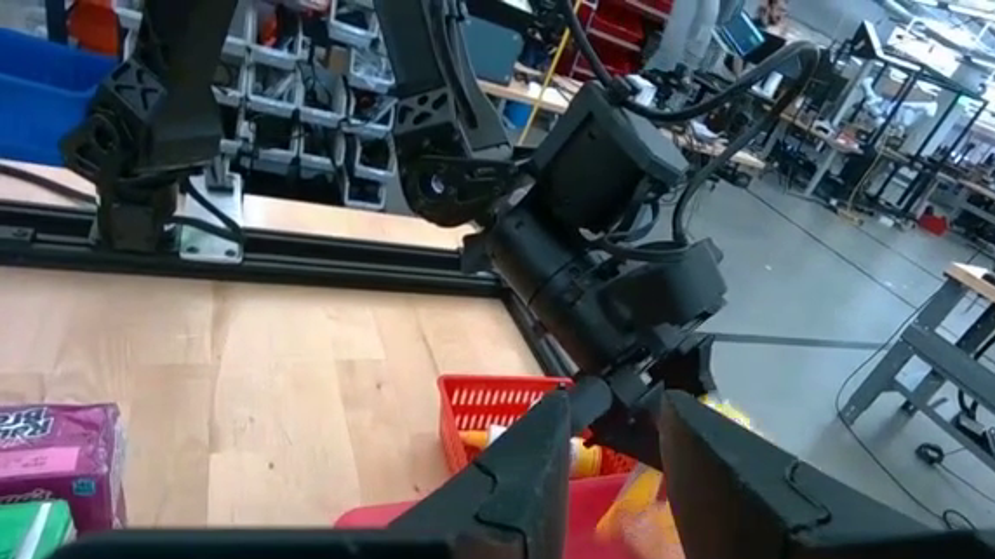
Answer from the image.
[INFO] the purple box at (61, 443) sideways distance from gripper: Left: 210 mm.
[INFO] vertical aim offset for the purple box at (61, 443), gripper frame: Down: 71 mm.
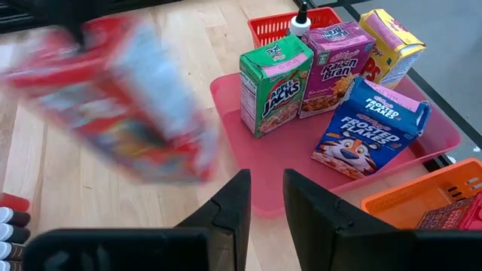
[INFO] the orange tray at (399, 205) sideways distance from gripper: Right: 179 mm.
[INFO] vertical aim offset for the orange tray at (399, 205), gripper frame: Down: 125 mm.
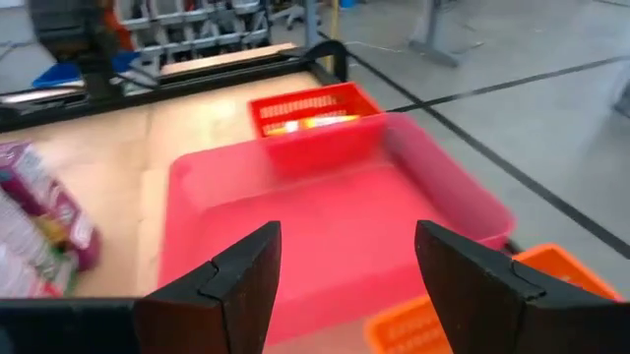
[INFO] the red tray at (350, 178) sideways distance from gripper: Right: 29 mm.
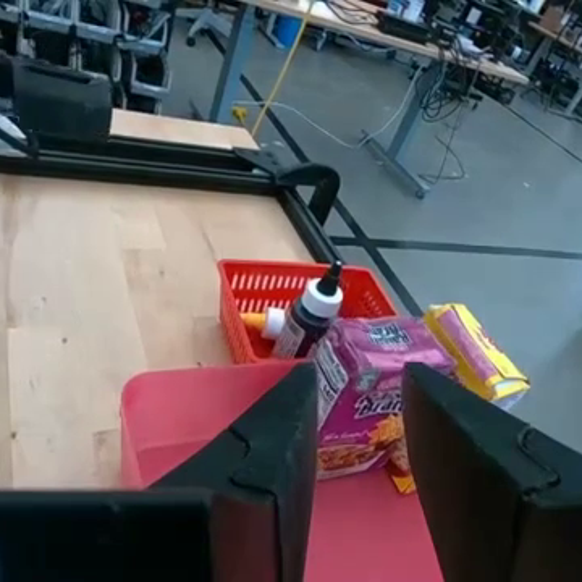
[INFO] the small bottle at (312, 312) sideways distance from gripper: Left: 7 mm.
